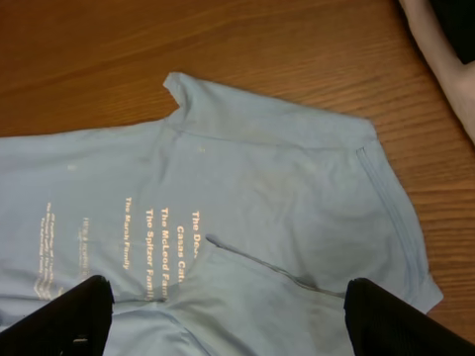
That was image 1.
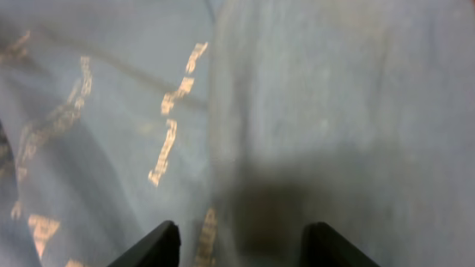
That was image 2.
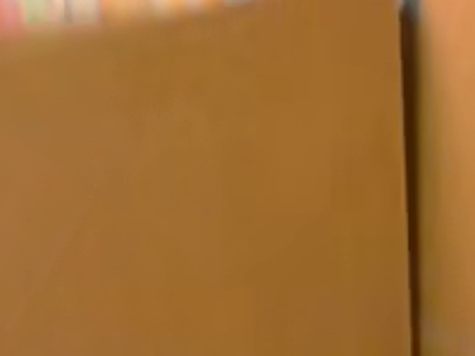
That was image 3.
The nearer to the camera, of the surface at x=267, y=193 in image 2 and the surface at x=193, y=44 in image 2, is the surface at x=267, y=193 in image 2.
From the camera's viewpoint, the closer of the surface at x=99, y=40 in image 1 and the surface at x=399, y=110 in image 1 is the surface at x=399, y=110 in image 1.
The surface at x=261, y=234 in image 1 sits 35 cm from the camera.
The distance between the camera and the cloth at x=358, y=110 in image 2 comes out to 12 cm.
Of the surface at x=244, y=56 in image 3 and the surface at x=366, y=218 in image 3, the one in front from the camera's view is the surface at x=244, y=56 in image 3.
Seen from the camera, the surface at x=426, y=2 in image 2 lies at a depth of 13 cm.
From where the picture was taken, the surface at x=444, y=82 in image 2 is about 12 cm away.
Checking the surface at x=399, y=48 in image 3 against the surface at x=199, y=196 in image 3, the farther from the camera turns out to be the surface at x=399, y=48 in image 3.
